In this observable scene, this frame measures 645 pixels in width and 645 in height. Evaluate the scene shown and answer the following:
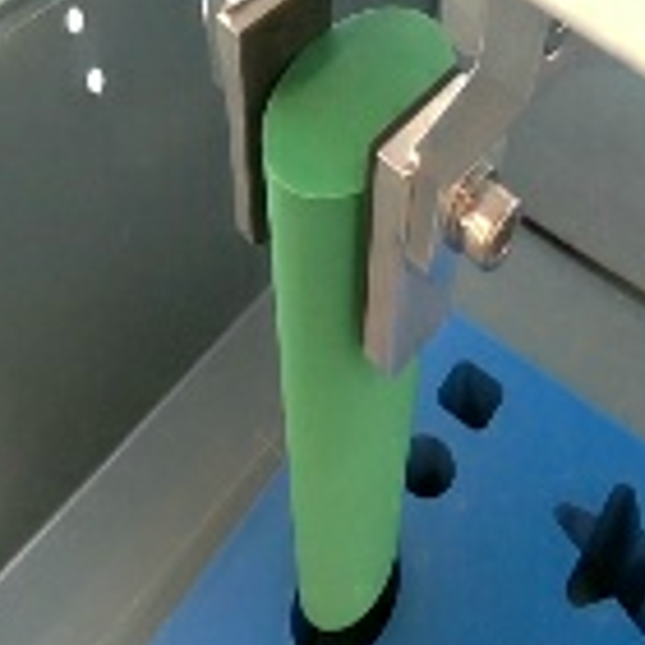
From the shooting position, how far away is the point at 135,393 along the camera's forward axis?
0.344 m

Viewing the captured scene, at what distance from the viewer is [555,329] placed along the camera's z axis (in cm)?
37.4

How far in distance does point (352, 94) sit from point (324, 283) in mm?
25

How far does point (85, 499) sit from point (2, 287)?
84mm

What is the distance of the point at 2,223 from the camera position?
11.06 inches

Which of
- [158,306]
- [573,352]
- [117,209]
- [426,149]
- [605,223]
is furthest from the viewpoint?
[605,223]

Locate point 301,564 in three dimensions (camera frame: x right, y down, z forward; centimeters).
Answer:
(-0.6, 5.6, 21.7)

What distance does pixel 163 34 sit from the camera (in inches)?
12.50

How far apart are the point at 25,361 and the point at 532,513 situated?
0.209m

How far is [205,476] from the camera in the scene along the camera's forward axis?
0.331 metres

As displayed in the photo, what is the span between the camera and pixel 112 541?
0.314m

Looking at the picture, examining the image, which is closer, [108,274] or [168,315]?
[108,274]

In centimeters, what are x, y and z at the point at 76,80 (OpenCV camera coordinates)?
(-9.9, -7.3, 29.3)

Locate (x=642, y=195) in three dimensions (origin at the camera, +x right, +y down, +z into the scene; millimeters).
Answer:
(166, -49, 381)

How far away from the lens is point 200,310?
362 millimetres

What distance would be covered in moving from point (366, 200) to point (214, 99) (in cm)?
24.1

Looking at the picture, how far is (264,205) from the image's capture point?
0.147 metres

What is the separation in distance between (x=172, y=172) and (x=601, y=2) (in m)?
0.280

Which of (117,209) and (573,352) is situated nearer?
(117,209)

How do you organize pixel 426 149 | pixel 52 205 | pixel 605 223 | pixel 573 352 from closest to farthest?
pixel 426 149 < pixel 52 205 < pixel 573 352 < pixel 605 223

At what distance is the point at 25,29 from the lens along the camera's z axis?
10.82 inches

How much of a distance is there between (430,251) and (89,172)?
222 mm

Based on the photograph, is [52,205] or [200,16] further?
[200,16]
